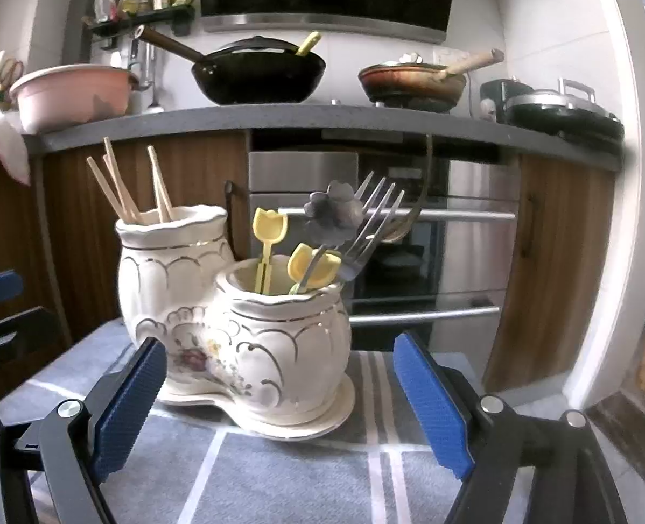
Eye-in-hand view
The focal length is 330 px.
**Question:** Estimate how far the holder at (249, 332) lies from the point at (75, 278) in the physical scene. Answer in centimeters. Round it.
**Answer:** About 64 cm.

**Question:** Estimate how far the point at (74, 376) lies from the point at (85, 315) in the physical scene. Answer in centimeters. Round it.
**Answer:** About 48 cm.

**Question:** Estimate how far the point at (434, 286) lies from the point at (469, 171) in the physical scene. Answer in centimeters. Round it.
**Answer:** About 25 cm.

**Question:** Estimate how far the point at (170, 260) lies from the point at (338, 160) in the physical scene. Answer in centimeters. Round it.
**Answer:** About 45 cm.

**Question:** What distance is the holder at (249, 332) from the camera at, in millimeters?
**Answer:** About 178 mm.

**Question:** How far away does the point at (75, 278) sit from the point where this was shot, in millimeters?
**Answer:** About 581 mm.

